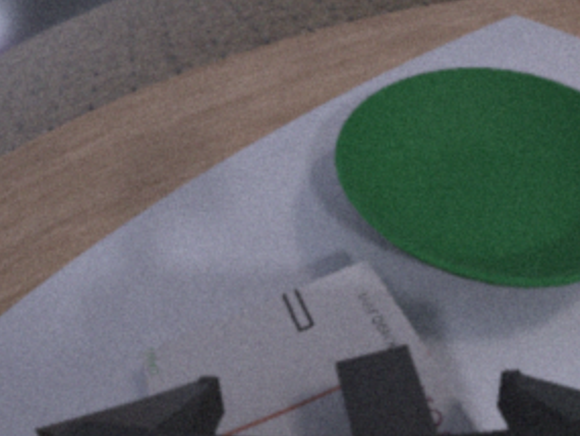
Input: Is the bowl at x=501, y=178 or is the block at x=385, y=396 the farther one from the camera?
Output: bowl
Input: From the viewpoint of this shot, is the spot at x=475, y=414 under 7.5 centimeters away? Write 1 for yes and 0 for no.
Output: 0
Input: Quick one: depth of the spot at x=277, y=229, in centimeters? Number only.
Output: 22.4
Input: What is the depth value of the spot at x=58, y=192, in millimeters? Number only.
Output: 299
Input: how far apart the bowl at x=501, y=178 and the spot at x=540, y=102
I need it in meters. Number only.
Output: 0.057
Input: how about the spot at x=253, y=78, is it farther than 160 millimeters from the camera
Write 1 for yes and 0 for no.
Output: 1
